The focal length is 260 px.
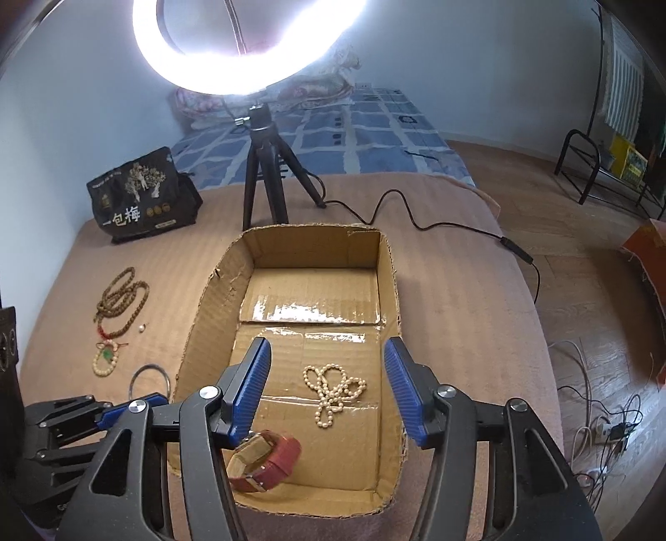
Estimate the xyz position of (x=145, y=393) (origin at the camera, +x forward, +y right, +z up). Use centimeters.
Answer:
(22.3, -21.5, -13.8)

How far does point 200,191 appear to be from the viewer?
1.549ft

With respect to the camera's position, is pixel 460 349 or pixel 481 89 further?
pixel 481 89

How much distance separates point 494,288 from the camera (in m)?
0.275

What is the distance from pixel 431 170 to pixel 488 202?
139mm

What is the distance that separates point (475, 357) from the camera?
0.224m

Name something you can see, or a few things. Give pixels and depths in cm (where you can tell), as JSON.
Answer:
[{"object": "green stone", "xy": [107, 352]}, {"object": "wooden bead necklace", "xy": [121, 300]}, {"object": "ring-light tripod", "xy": [275, 189]}, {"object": "pearl necklace", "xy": [329, 387]}, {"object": "open cardboard box", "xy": [308, 246], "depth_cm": 28.8}, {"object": "red-strapped watch", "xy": [271, 458]}]

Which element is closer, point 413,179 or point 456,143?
point 413,179

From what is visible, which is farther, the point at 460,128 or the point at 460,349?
the point at 460,128

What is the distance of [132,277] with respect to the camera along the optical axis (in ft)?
1.122

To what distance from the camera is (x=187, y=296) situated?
30.8 cm

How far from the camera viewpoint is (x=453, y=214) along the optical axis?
36.1cm

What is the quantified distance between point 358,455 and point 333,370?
85 mm

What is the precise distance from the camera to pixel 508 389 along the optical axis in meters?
0.196

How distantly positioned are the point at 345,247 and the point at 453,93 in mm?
1470

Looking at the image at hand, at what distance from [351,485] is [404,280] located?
0.739 ft

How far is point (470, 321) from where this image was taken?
250mm

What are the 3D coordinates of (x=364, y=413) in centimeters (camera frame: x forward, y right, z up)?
(19.8, 3.2, -11.9)
